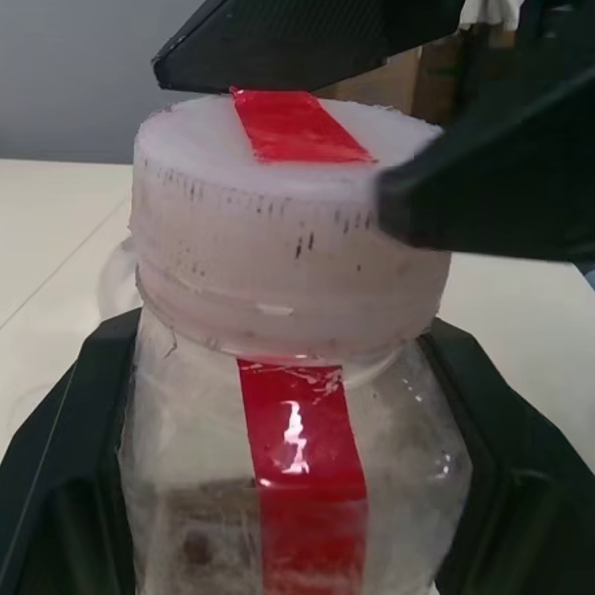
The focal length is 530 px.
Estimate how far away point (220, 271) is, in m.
0.057
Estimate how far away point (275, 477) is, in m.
0.056
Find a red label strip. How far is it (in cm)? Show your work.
Pixel: (308, 471)
Endpoints: (256, 482), (362, 470)
Apparent span = sqrt((362 - 256)**2 + (482 - 470)**2) = 107 px
Physical span ~ 1.1 cm
Depth = focal length * physical span / apparent span = 530 * 1.1 / 107 = 5.4 cm
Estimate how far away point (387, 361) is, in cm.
6.7
